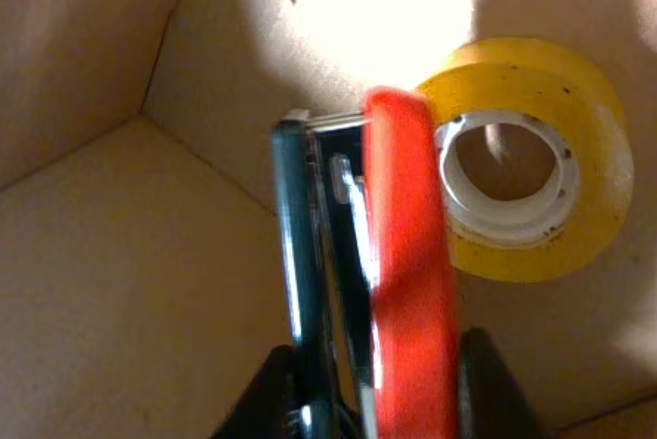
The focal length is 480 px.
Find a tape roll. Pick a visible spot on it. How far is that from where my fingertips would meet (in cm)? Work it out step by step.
Where the fingertips would meet: at (371, 379), depth ≈ 9.5 cm
Tape roll: at (513, 80), depth ≈ 9.5 cm
Forward = object depth - fingertip depth = 9.5 - 9.5 = 0.0 cm
Right of the fingertips ≈ 2.8 cm
Down from the fingertips ≈ -5.9 cm
Distance = √(forward² + right² + down²) = √(0.0² + 2.8² + (-5.9)²) = 6.5 cm
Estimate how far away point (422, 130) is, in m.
0.067
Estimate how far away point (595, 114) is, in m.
0.093
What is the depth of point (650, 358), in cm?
14.0
